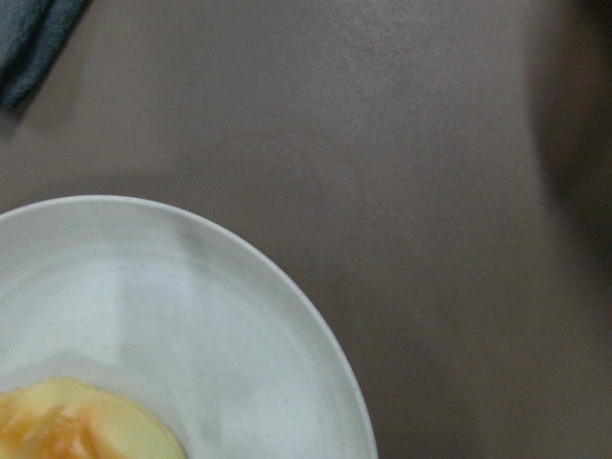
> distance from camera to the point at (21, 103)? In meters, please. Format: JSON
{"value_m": 0.191}
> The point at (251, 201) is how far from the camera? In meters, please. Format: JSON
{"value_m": 0.177}
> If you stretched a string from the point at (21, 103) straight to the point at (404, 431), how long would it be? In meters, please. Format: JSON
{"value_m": 0.208}
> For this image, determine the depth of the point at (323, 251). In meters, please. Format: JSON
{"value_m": 0.173}
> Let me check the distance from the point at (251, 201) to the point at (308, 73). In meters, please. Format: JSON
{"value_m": 0.056}
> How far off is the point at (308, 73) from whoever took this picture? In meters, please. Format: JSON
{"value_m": 0.178}
